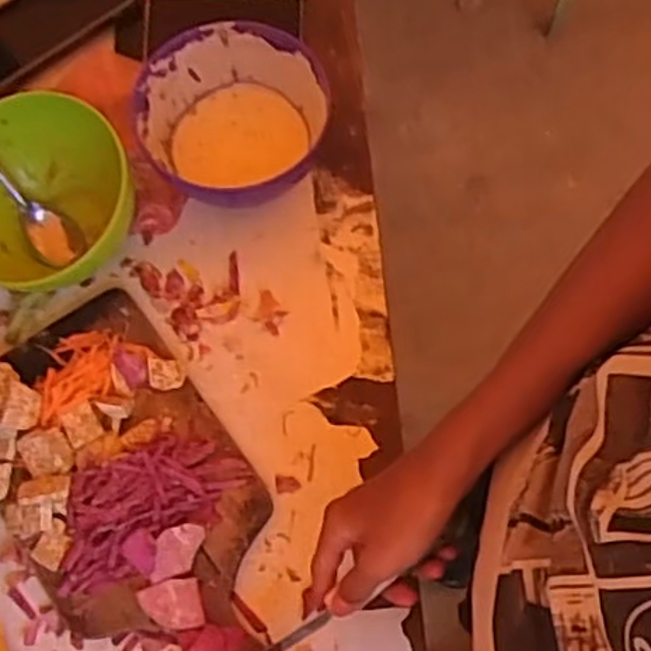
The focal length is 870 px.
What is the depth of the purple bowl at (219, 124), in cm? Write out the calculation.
Endpoints: (134, 110), (329, 110)
True size ≈ 15.6 cm
Apparent size = 329 − 134 = 195 px
Depth = focal length × true size / apparent size = 870 × 15.6 / 195 = 69.6 cm
